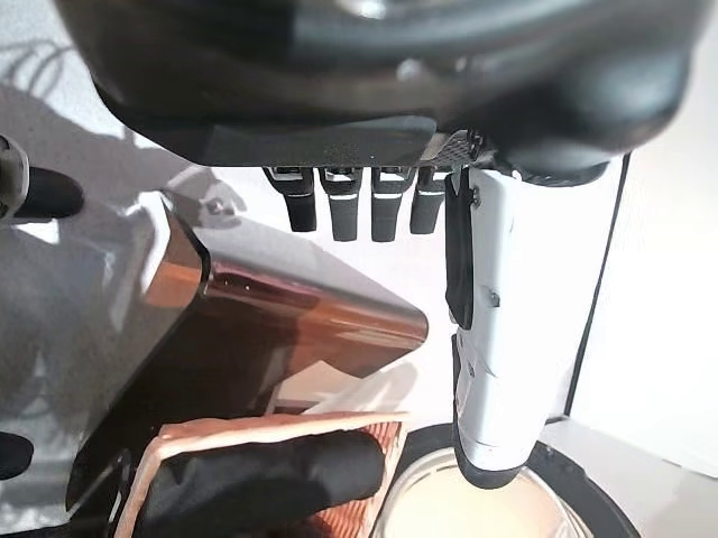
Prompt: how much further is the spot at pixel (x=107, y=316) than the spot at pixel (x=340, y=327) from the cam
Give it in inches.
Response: 7

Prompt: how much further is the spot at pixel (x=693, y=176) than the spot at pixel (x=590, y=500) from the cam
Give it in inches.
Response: 34

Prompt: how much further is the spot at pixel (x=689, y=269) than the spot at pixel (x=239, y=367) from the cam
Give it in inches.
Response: 39

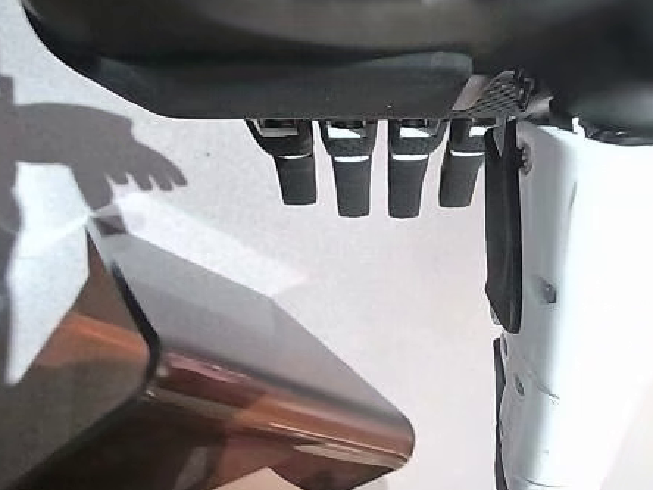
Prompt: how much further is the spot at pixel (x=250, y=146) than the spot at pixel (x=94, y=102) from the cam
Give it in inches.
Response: 5

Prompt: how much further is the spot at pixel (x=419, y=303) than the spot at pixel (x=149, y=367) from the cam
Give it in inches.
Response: 28

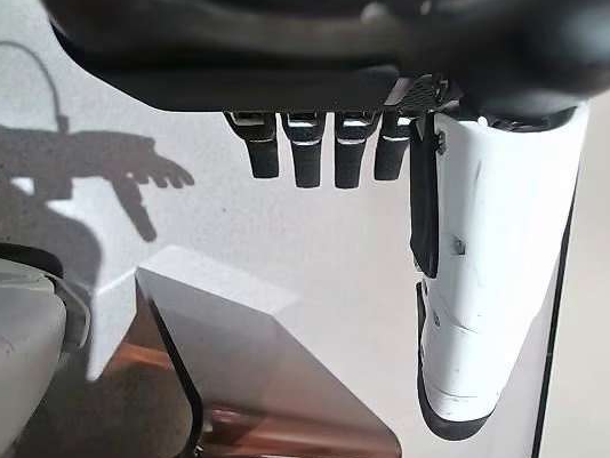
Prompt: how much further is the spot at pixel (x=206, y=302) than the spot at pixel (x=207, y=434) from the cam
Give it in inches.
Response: 13

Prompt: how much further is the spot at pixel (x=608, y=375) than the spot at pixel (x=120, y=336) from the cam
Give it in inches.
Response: 32

